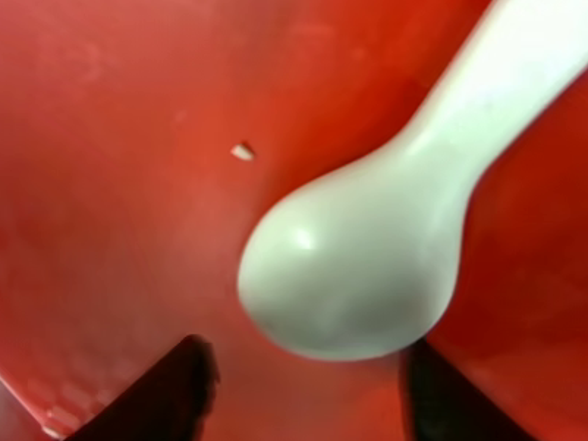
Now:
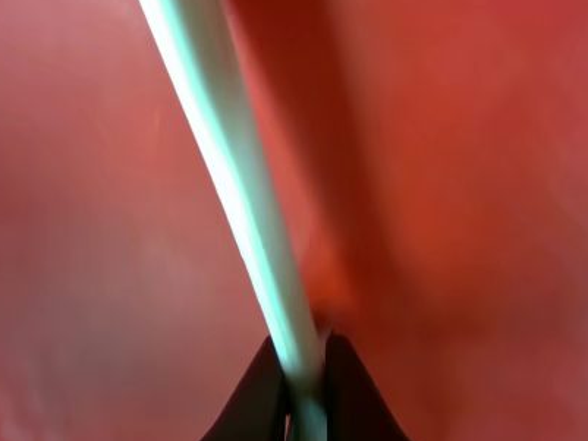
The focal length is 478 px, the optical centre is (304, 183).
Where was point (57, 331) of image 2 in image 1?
[72, 292]
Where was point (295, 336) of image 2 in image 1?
moved
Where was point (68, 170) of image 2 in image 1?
[26, 127]
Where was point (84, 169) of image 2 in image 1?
[39, 123]
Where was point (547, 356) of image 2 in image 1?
[575, 261]
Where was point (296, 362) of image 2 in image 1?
moved
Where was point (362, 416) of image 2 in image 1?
on the gripper
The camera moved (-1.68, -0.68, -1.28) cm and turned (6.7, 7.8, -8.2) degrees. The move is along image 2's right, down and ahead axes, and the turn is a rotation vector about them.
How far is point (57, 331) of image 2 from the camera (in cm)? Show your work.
In image 1: (72, 292)
Lens distortion: small
Without the rotation = (72, 292) rotated by (-6.7, -7.8, 8.2) degrees = (-43, 321)
Shift in x = -43 − 57 = -100 px
Pixels from centre = -43 − 304 = -347 px
Depth = (focal length × move right − pixels from centre × move ahead) / shift = (478 × (-1.68) − (-347) × (-1.28)) / (-100) = (-803.04 − 444.16) / (-100) = -1247.2 / (-100) = 12.5 cm
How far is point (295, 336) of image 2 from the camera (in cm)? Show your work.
In image 1: it moved, so can't triangulate
Depth by eye ≈ 8.2 cm
